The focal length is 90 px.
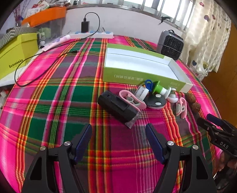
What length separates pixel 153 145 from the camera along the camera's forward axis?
84 millimetres

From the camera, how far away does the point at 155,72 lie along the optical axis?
247mm

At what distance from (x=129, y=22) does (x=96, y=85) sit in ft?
1.880

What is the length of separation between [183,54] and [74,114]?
888 millimetres

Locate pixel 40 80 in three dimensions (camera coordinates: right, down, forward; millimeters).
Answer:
(-185, -40, 159)

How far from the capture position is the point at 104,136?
4.62 inches

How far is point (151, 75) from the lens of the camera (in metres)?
0.172

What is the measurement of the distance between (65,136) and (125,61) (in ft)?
0.771

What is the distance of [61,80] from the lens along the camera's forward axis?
0.170m

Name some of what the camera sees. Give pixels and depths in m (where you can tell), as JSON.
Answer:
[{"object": "power strip", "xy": [96, 35], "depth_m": 0.378}, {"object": "white roll", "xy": [141, 91], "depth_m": 0.151}, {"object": "grey heater", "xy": [170, 43], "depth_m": 0.283}, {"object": "blue cord", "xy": [148, 84]}, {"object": "black disc", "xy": [156, 101], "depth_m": 0.149}]

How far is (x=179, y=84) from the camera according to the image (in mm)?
190

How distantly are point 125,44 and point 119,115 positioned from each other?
14.44 inches

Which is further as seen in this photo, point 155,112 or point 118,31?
point 118,31

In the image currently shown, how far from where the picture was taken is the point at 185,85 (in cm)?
19.3

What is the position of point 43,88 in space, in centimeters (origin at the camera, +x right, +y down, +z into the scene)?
(-16.0, -1.9, 14.8)

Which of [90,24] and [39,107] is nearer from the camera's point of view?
[39,107]

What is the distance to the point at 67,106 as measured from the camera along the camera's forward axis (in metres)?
0.136

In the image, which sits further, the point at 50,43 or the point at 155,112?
the point at 50,43
